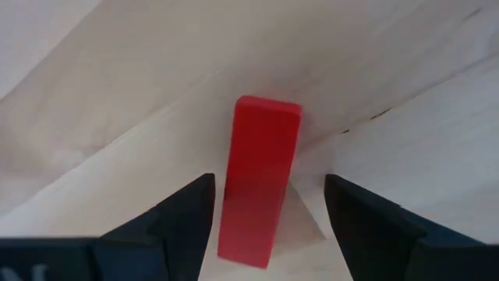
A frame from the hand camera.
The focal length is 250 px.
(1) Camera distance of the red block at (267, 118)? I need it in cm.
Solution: 9.0
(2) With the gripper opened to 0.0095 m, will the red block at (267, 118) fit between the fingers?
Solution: No.
